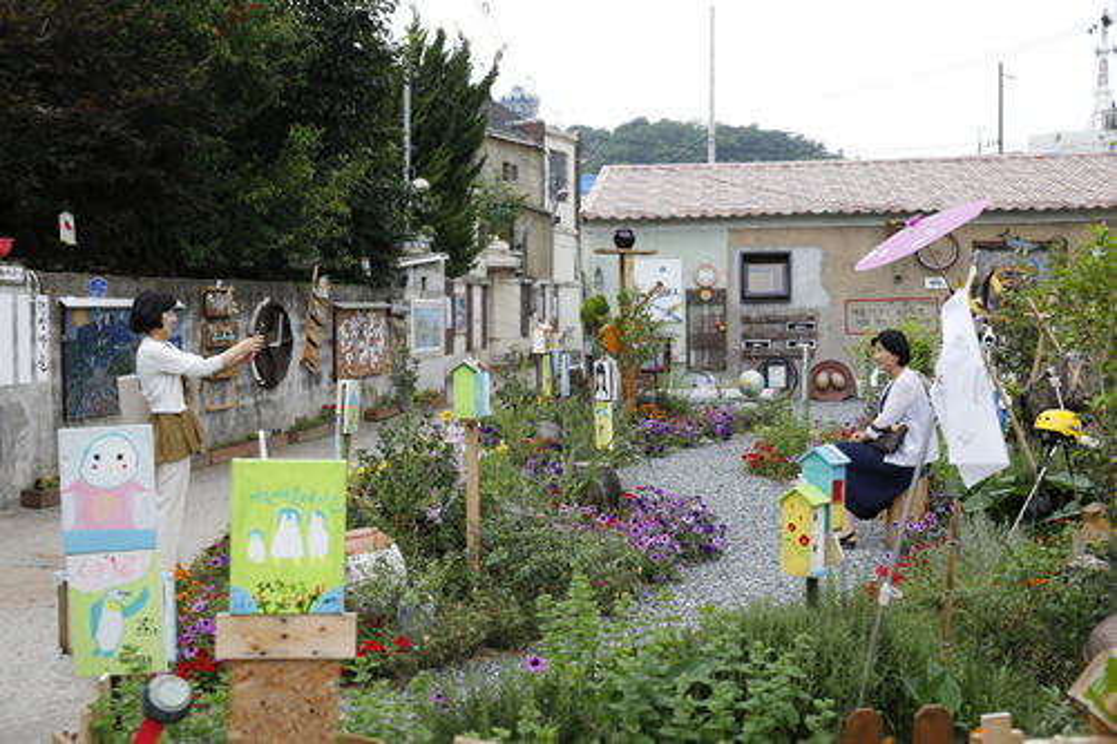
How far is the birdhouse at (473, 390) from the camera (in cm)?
653.5
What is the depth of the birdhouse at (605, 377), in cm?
967.6
